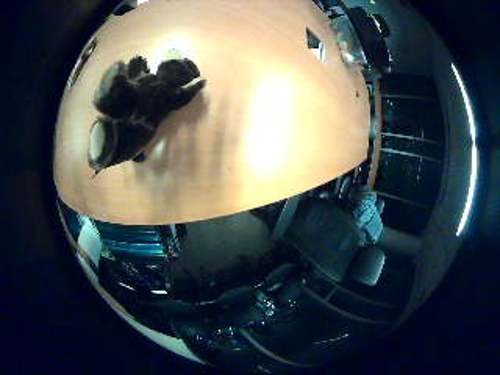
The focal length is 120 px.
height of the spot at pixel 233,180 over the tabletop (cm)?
0.0
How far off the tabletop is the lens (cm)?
25.8
